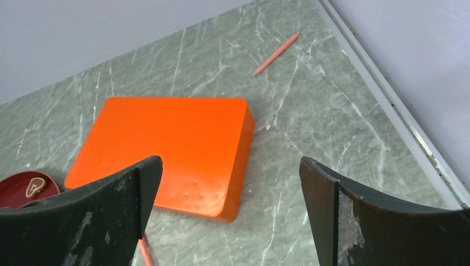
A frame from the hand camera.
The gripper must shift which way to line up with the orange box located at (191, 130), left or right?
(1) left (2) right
(1) left
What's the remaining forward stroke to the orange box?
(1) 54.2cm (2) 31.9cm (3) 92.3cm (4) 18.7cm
(4) 18.7cm
